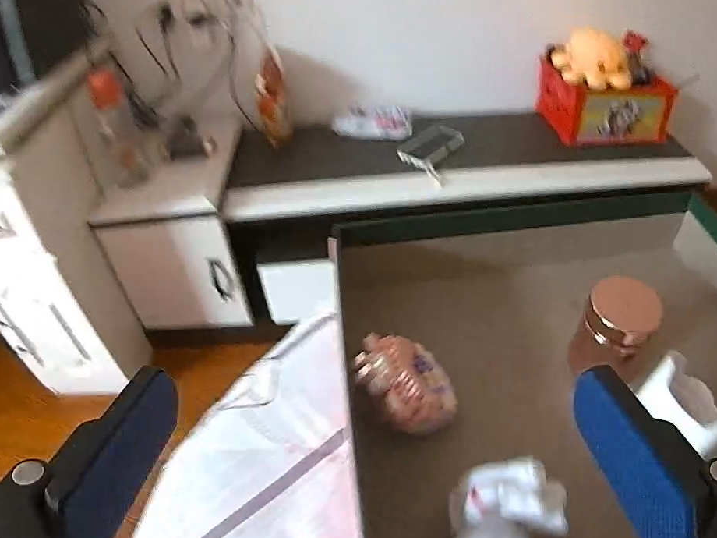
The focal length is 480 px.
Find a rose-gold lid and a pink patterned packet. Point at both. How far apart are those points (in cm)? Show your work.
Rose-gold lid: pixel (622, 320), depth ≈ 22.7 cm
Pink patterned packet: pixel (407, 394), depth ≈ 21.6 cm
Difference across the image ≈ 12.0 cm
Depth difference = 22.7 - 21.6 = 1.1 cm
Straight-line distance = √(difference across the image² + depth difference²) = √(12.0² + 1.1²) = 12.1 cm
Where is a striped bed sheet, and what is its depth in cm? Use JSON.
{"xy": [259, 507], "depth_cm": 21.0}
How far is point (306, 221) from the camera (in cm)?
96.6
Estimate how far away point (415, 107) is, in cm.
121.9
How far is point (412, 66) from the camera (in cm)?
115.1
